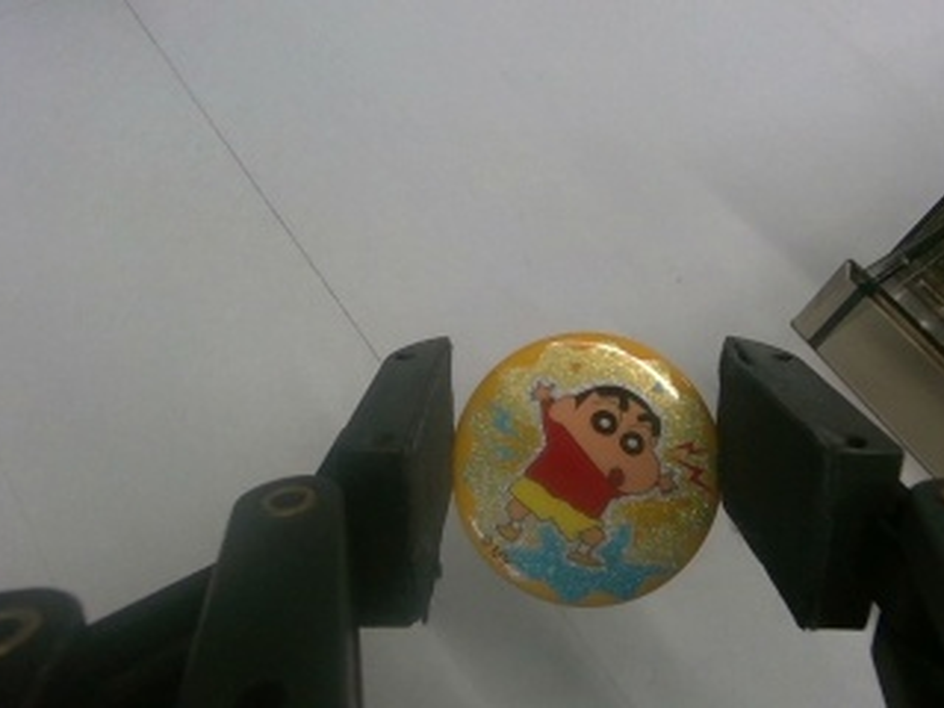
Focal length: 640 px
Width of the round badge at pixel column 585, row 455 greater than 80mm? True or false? false
